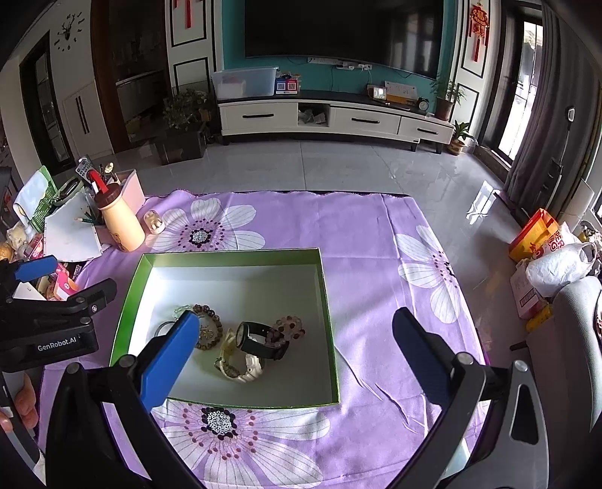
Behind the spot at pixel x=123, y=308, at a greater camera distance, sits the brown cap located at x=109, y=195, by 7.1 centimeters.
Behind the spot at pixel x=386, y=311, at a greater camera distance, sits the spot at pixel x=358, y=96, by 129.8 centimeters.
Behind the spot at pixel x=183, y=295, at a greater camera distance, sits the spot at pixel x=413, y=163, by 132.2 centimeters.
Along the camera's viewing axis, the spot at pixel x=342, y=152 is 166.6 centimeters out.
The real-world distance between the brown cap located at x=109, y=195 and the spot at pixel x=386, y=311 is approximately 52.3 centimeters.
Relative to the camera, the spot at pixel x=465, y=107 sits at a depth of 159.9 centimeters.
